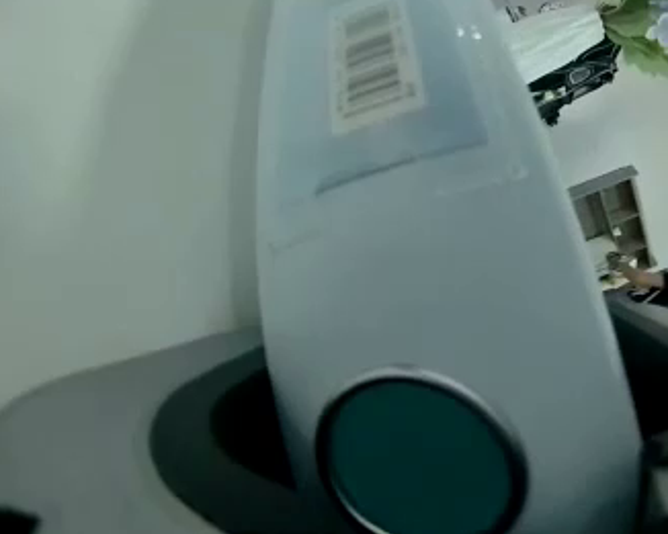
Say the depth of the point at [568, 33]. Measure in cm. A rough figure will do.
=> Close to 19 cm.
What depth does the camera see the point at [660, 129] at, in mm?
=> Close to 1419 mm.
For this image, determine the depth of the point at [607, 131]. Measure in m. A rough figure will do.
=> Looks like 1.76 m.
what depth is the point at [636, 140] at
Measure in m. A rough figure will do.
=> About 1.59 m.
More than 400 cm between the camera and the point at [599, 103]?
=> No.
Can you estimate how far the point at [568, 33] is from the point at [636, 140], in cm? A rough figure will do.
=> I'd say 273 cm.
